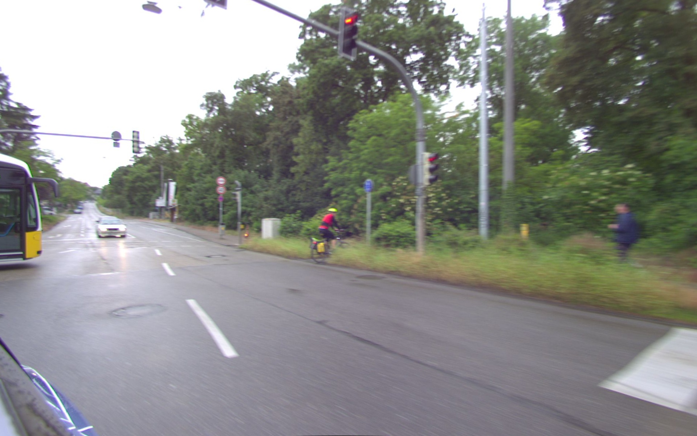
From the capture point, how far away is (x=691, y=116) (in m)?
12.8

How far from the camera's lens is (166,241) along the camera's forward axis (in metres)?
22.0

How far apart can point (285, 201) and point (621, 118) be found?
22.3 m

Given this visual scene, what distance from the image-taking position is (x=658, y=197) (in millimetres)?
12312

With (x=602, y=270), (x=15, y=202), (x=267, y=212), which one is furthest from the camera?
(x=267, y=212)

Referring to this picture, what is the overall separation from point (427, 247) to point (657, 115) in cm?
1084

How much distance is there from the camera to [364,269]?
402 inches

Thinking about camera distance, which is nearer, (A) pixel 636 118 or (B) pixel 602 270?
(B) pixel 602 270

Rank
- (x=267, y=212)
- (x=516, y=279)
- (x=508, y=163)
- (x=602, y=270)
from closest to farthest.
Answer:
1. (x=602, y=270)
2. (x=516, y=279)
3. (x=508, y=163)
4. (x=267, y=212)

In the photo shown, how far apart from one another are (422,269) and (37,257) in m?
13.3

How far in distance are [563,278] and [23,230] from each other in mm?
13326

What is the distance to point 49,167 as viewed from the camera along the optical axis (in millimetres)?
39225

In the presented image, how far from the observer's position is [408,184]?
17.6m

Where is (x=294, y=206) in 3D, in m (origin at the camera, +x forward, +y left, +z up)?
(29.89, 4.04, 0.85)

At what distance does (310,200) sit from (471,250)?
1979 cm

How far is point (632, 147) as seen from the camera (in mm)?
14319

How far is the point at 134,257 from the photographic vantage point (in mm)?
12667

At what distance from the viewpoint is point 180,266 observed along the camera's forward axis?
1018cm

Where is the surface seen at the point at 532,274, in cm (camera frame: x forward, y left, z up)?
(689, -360, -106)

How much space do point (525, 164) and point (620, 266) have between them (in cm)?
1240

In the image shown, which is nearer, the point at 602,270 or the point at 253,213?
the point at 602,270

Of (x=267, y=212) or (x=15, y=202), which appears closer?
(x=15, y=202)

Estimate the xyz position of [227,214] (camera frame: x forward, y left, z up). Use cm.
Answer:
(3732, 1190, 22)
